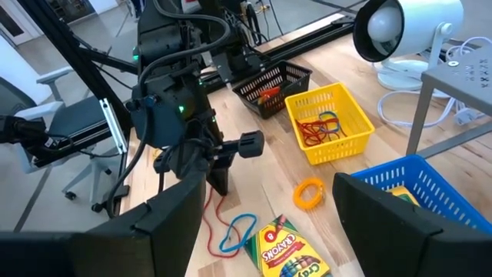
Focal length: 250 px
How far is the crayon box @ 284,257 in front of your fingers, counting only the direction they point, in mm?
152 mm
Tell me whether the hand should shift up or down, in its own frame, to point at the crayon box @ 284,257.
down
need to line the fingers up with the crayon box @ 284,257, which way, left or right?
right
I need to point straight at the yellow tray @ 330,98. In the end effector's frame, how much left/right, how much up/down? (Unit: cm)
right: 15.8 cm and down: 4.4 cm
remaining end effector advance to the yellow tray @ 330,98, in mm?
398 mm
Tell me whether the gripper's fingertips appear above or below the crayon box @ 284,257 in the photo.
above
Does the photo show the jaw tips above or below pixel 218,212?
above
